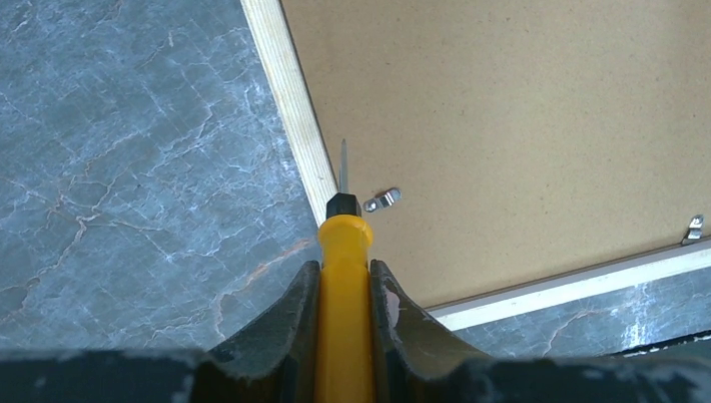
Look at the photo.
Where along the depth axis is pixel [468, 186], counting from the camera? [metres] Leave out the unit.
0.248
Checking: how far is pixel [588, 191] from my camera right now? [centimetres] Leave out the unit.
25.5
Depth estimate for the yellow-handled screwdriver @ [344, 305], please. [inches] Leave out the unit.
4.4
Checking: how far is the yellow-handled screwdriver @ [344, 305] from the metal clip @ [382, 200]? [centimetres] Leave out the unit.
13.8
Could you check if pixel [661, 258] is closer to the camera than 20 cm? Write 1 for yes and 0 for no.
0
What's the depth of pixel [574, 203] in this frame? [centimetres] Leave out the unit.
25.8
